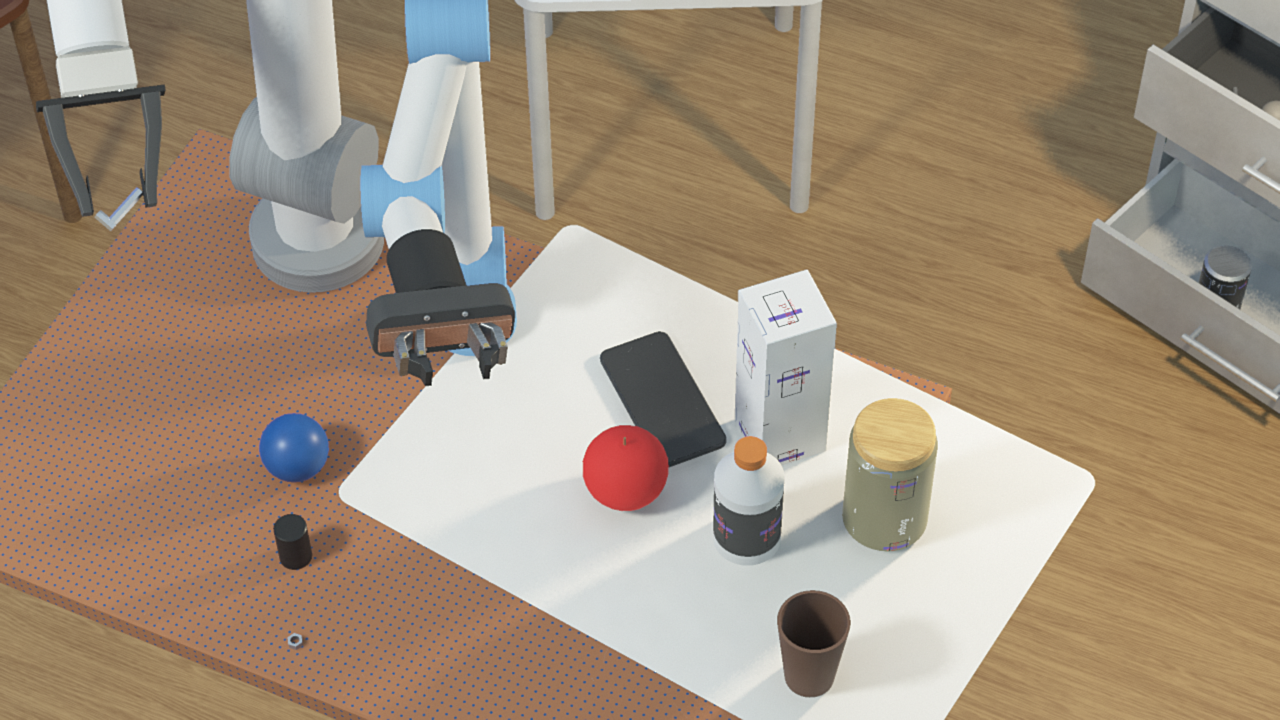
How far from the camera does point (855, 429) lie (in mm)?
2390

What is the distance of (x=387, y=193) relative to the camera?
2369mm

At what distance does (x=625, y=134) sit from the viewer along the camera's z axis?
13.116 feet

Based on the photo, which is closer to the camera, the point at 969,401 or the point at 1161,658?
the point at 1161,658

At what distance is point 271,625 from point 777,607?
47.3cm

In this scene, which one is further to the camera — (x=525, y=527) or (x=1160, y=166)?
(x=1160, y=166)

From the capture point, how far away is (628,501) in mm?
2469

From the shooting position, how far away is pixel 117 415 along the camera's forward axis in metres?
2.59

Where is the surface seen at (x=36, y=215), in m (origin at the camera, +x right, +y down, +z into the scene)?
(-0.903, -0.216, 3.907)

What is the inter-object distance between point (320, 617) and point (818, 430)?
50.8 cm

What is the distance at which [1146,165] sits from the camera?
3949 mm

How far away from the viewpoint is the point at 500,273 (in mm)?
2546

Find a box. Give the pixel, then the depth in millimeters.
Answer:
[785,366], 2417 millimeters

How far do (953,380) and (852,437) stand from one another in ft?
4.33

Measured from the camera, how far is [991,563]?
8.108 feet

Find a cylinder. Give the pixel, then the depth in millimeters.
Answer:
(292, 541), 2435 millimeters

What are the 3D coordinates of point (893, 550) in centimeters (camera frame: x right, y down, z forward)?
(24.0, 18.0, 247.3)

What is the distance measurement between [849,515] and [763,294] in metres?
0.23
